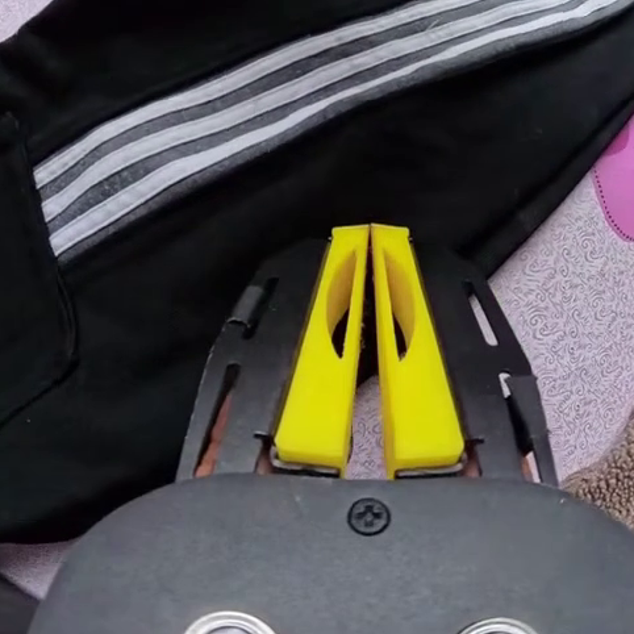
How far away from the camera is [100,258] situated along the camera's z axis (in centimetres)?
16.5

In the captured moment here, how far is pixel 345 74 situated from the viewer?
17.3 cm

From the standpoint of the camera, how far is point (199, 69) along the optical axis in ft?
0.56

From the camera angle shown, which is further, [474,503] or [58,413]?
[58,413]

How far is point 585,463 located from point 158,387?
0.867 feet

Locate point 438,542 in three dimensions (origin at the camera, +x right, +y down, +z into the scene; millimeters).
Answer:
(17, 35, 50)

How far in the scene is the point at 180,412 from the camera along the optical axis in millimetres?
161

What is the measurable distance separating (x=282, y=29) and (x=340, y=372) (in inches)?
7.88

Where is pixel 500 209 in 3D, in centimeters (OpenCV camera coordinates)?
(10.2, -5.7, 18.2)

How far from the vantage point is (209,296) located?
0.17 metres

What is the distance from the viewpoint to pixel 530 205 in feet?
0.61

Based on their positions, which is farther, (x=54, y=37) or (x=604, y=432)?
(x=604, y=432)

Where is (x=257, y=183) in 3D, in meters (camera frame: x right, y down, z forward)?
(-0.030, -0.063, 0.169)

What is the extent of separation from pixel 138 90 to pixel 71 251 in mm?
95

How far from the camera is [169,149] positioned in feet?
0.55

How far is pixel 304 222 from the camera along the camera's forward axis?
0.564 ft

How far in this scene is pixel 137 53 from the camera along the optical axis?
16.5 cm

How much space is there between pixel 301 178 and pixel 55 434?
0.17m

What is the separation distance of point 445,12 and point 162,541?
28.5 cm

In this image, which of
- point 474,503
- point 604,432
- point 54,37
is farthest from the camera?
point 604,432

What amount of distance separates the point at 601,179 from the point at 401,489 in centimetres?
27.0

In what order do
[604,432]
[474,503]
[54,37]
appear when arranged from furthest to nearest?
1. [604,432]
2. [54,37]
3. [474,503]

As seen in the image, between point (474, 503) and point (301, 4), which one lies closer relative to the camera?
point (474, 503)
